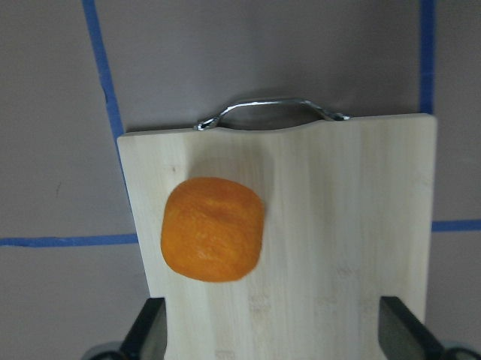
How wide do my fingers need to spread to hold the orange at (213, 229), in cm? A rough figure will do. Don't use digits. seven centimetres
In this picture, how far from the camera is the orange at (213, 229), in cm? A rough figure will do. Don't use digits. twenty-one centimetres
